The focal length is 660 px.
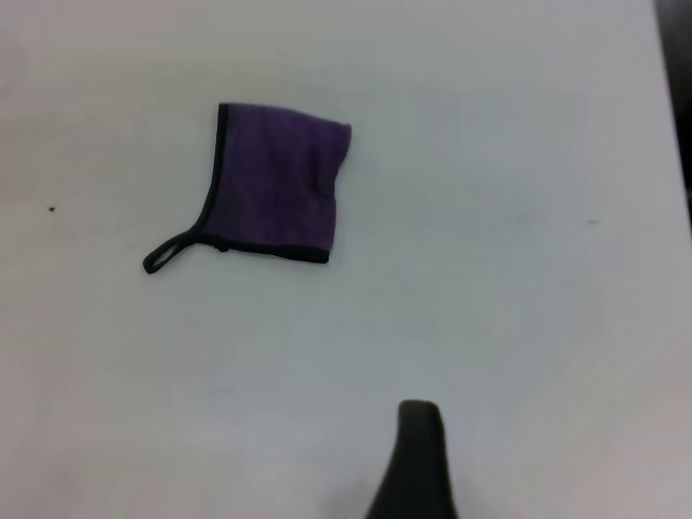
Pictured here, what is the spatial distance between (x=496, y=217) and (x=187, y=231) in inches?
10.05

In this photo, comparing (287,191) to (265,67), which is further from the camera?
(265,67)

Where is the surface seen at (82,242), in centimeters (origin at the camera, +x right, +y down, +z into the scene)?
(-20.3, -1.8, 52.4)

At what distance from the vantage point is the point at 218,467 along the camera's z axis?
1.553 feet

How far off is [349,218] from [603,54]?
0.294 metres

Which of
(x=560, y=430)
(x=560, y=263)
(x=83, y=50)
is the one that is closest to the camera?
(x=560, y=430)

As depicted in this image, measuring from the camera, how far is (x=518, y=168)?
1.872 ft

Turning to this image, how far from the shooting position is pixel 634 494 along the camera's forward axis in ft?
1.591

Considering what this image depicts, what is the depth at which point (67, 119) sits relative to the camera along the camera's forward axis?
1.841 ft

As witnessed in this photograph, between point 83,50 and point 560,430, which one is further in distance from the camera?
point 83,50

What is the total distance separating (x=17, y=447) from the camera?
470mm

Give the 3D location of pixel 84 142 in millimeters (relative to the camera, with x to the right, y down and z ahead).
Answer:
(-213, -103, 555)

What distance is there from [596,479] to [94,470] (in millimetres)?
361

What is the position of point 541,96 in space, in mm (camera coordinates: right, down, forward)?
(181, -152, 598)

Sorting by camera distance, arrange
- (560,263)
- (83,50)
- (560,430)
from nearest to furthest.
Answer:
(560,430) → (560,263) → (83,50)

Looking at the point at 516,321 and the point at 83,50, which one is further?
the point at 83,50

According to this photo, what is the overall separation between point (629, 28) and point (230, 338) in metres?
0.473

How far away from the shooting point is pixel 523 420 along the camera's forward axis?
0.497m

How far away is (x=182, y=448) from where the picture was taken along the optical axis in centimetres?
47.6

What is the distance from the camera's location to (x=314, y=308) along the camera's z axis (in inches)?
20.33

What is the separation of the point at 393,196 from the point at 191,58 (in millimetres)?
220

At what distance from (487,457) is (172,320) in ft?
0.845

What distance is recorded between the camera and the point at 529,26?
2.049 feet
